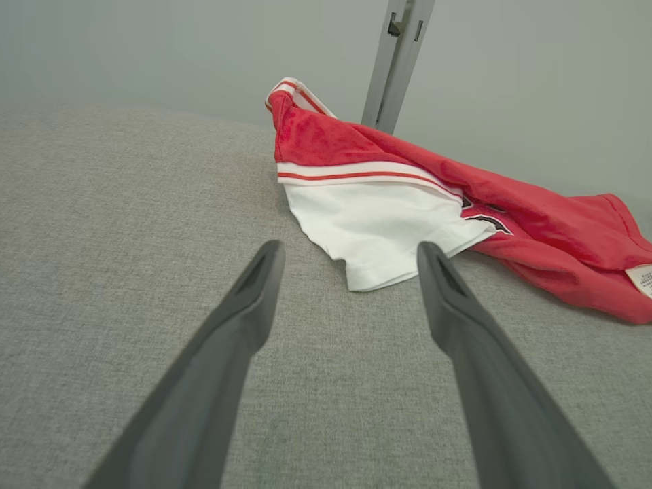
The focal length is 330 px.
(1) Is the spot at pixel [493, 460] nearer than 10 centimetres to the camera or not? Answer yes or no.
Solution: Yes
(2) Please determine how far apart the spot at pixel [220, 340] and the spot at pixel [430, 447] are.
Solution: 13.9 centimetres
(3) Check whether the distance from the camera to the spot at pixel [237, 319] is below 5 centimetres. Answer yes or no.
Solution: No
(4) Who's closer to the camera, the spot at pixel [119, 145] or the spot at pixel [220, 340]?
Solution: The spot at pixel [220, 340]
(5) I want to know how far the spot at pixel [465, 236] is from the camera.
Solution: 22.8 centimetres
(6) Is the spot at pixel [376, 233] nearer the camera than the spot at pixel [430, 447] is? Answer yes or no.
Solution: No
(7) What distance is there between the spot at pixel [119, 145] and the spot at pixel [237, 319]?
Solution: 30.7 centimetres
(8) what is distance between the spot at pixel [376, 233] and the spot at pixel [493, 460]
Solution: 19.3 centimetres
